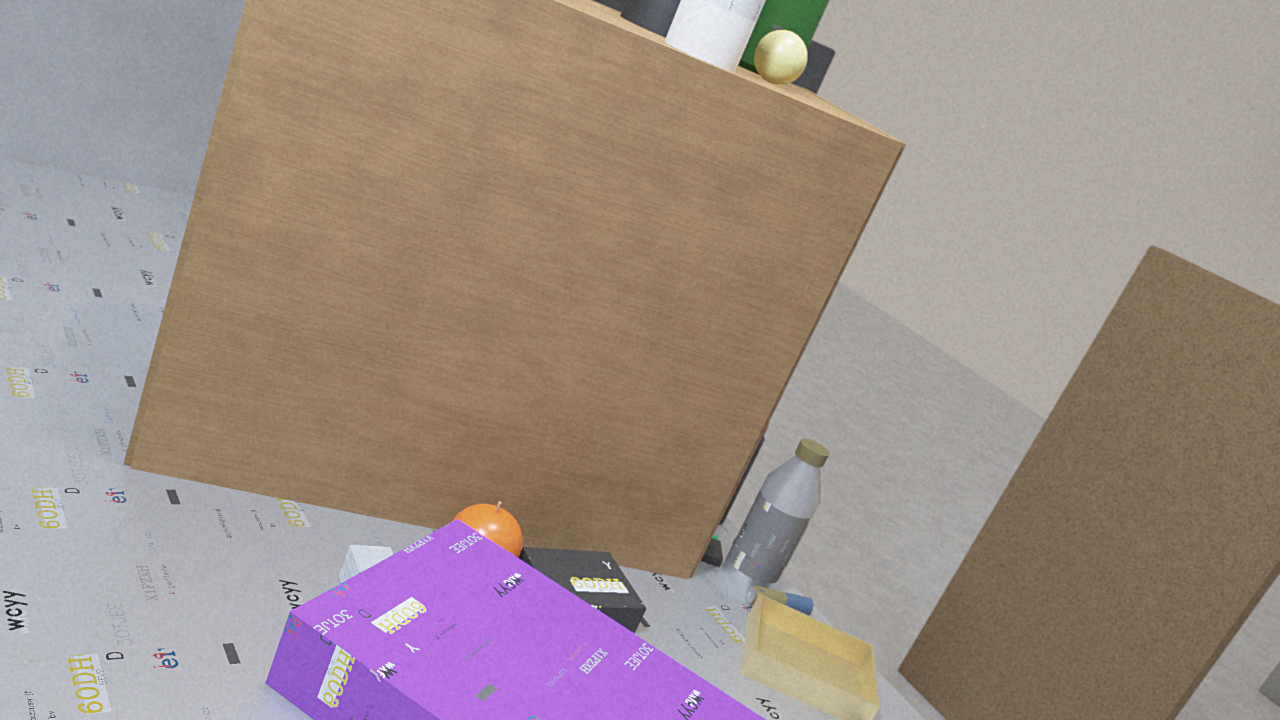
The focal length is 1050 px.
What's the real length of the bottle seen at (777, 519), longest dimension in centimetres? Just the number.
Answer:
16.1
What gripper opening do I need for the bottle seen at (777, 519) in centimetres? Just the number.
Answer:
5.3
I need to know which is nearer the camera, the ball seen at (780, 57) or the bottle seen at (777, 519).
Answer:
ball
